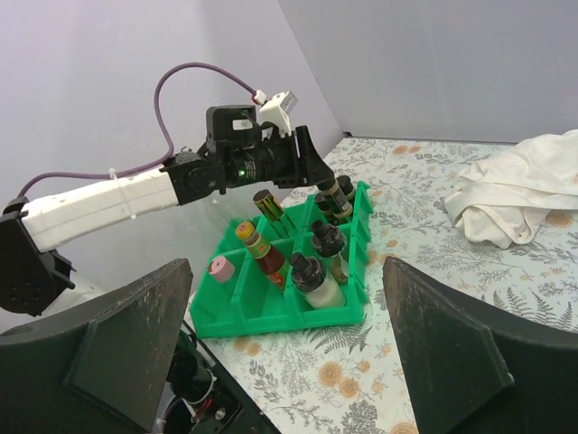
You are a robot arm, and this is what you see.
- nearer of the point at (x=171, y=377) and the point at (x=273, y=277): the point at (x=171, y=377)
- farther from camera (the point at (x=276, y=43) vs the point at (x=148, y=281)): the point at (x=276, y=43)
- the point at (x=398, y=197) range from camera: 78.7 centimeters
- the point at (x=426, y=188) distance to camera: 76.4 centimeters
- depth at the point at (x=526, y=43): 61.3 centimeters
